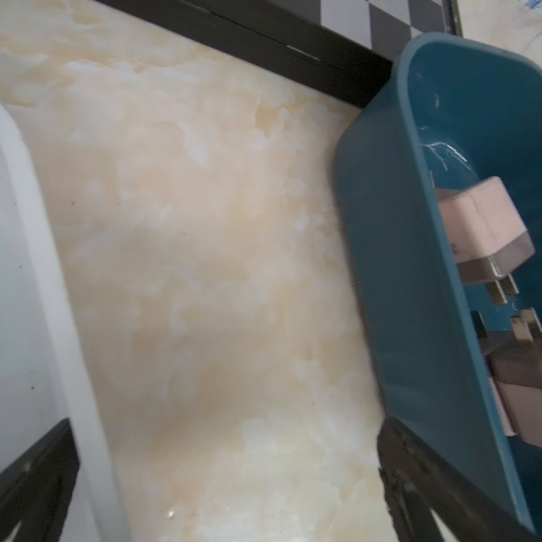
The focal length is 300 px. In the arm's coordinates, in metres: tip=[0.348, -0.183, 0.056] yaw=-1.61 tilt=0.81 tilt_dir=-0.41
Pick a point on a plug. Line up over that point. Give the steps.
Plug: pixel (486, 232)
Spot straight below the gripper: (196, 412)
Offset right in the picture ≈ 0.132 m
Offset up in the picture ≈ 0.078 m
Picture right, in the arm's axes = (cos(yaw), sin(yaw)) = (cos(-1.61), sin(-1.61)) = (-0.039, -0.999)
Picture up, in the arm's axes = (-sin(yaw), cos(yaw)) = (0.999, -0.039)
Move = offset right · picture right + offset up · picture up = 0.132 · (-0.039, -0.999) + 0.078 · (0.999, -0.039) = (0.073, -0.135) m
New position = tip + move = (0.348, -0.183) + (0.073, -0.135) = (0.421, -0.318) m
Length of the move = √(0.073² + (-0.135)²) = 0.153 m
Lined up already (within 0.02 m)? 0.153 ≥ 0.02, so no
